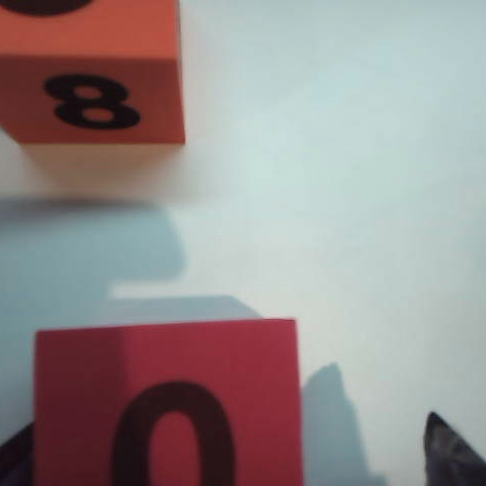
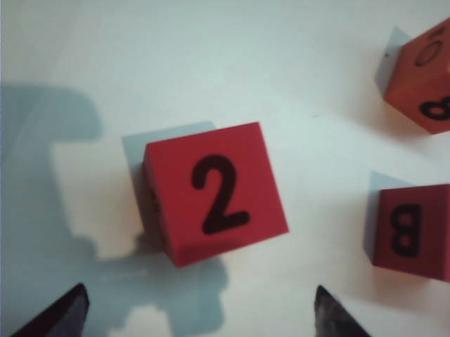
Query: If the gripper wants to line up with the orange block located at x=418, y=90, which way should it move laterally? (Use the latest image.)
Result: Right.
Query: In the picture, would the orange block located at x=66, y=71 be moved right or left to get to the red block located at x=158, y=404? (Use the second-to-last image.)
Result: Right.
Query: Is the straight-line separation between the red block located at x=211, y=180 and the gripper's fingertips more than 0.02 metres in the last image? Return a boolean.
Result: True
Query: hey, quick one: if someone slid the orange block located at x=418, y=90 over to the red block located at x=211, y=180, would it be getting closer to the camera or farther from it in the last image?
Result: Closer.
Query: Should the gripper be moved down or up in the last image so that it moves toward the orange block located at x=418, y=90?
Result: Up.
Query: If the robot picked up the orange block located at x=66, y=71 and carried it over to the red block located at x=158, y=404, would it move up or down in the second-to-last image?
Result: Down.
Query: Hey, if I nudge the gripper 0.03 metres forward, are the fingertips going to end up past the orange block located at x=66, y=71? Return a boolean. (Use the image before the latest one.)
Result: False
